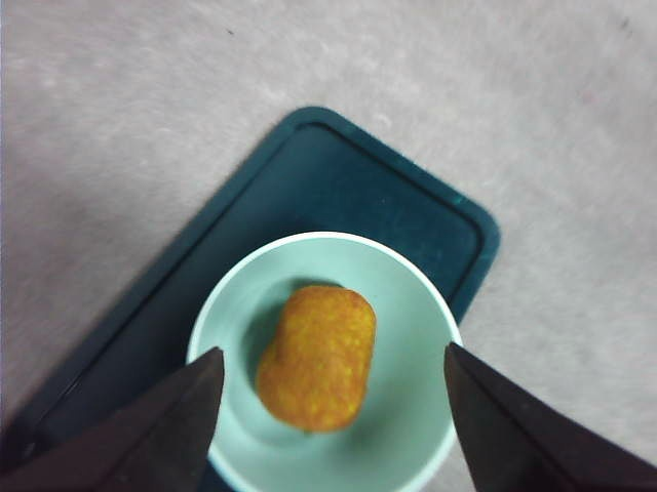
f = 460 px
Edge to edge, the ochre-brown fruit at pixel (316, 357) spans 5 cm.
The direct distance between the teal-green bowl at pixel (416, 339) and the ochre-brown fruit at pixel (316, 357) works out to 6 cm.
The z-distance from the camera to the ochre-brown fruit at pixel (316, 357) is 21 cm.
